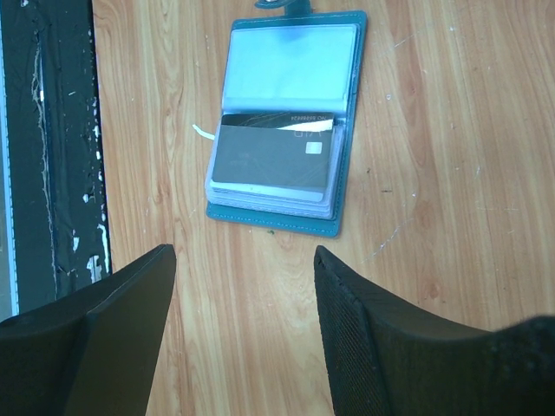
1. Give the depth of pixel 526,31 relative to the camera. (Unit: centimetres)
~23.6 centimetres
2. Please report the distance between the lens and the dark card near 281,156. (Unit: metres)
~0.265 metres
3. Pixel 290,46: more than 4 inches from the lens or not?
yep
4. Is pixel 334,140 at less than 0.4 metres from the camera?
yep
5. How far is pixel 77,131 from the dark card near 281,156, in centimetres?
~21.4 centimetres
